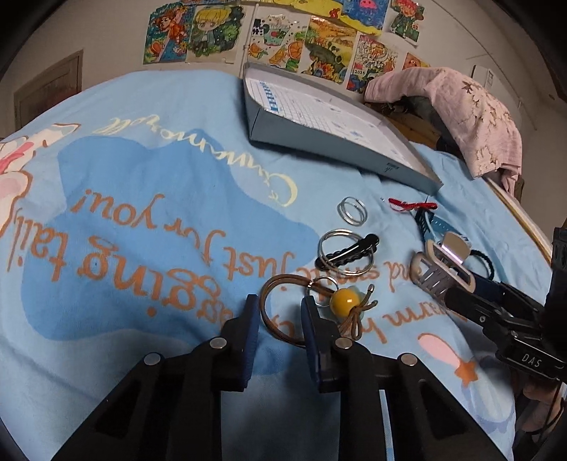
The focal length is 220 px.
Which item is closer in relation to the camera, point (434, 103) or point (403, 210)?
point (403, 210)

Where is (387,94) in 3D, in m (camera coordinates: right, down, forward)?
(0.490, -0.700, 0.734)

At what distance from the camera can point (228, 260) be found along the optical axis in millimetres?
115

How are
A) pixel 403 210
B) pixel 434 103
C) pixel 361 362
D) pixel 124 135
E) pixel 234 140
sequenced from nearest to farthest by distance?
pixel 361 362 < pixel 124 135 < pixel 234 140 < pixel 403 210 < pixel 434 103

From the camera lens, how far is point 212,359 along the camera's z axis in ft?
0.213

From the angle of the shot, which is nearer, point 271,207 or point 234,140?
point 271,207

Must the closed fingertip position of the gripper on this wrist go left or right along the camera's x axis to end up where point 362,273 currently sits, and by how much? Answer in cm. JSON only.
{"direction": "right", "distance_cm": 5.9}

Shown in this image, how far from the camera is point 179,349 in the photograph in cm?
8.3

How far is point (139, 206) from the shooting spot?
9.8cm

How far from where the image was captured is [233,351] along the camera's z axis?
7.2 cm

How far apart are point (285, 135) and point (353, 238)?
4.62 inches

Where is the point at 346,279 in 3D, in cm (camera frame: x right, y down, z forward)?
(4.5, 2.2, 14.4)

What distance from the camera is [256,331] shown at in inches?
3.57

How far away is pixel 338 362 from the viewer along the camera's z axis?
0.070 metres

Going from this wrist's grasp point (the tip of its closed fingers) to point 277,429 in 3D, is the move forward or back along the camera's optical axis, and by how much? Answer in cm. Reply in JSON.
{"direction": "back", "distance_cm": 5.5}

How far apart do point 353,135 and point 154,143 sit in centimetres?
30.0

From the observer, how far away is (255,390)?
0.087 meters

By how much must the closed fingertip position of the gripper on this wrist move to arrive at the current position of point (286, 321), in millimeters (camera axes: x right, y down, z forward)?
(3, 6, -15)

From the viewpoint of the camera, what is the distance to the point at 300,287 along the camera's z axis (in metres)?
0.130

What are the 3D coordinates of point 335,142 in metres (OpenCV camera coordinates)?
(0.058, -0.110, 0.207)

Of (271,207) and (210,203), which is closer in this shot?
(210,203)

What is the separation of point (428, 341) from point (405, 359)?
6.4cm

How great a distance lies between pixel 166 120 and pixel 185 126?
20mm

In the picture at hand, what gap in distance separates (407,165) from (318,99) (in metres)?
0.220

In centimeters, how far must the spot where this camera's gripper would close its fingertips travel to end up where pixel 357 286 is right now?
5.4

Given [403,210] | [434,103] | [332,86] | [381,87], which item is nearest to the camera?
[403,210]

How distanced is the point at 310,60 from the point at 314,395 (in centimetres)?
124.6
